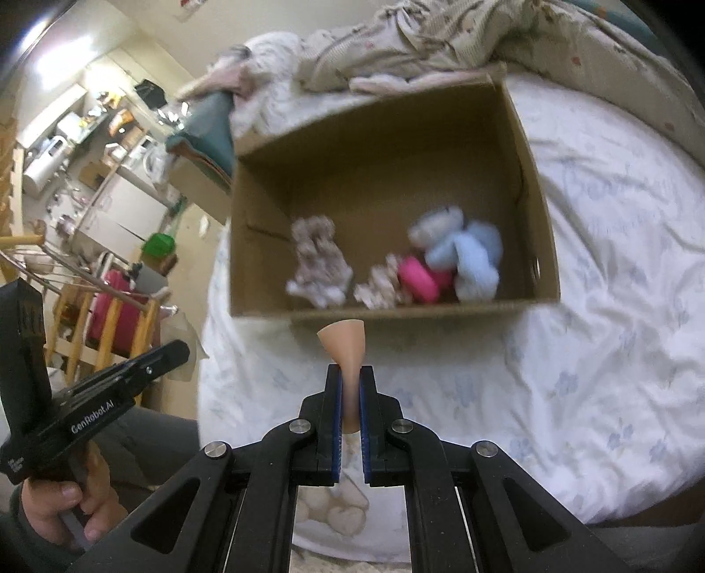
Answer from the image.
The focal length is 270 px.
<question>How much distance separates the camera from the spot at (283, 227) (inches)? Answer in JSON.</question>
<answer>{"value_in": 13.2}</answer>
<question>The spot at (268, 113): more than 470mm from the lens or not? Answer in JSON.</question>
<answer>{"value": true}</answer>
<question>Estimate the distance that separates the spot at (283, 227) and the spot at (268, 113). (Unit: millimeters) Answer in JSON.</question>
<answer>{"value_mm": 618}</answer>
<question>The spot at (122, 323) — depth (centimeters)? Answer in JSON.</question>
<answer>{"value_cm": 119.2}</answer>
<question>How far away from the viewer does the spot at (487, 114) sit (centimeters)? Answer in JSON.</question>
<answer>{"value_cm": 18.4}</answer>
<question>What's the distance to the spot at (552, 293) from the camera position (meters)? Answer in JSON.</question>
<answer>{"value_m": 0.148}</answer>
